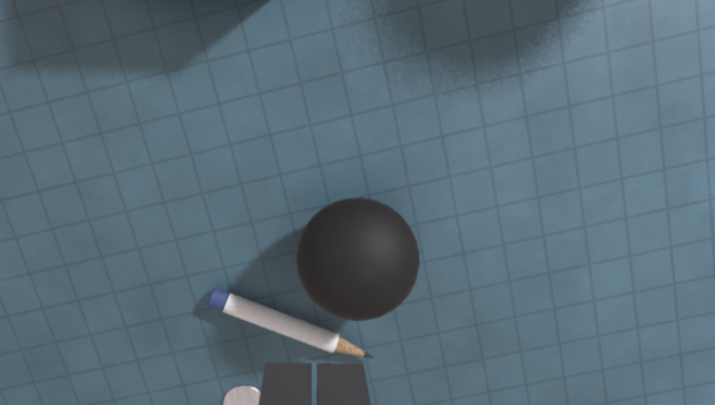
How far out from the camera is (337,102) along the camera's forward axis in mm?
256

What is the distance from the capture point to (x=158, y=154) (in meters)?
0.26

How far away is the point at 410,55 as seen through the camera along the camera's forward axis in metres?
0.25

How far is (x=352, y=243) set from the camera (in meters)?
0.22

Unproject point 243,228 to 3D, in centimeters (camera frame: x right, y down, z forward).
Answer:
(-6.0, 1.4, 26.6)

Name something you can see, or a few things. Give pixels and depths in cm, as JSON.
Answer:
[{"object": "coin", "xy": [242, 403], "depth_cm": 28.5}, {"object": "pen", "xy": [282, 324], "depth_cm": 26.8}, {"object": "ball", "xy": [357, 258], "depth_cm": 21.6}]

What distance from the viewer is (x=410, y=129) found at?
0.859 ft

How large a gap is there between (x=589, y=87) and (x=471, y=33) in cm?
6.3

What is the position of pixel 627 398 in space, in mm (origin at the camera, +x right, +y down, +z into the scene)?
(147, 108, 302)

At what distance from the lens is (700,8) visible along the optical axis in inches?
10.23

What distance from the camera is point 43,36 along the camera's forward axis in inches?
9.41

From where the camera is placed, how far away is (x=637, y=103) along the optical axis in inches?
10.52
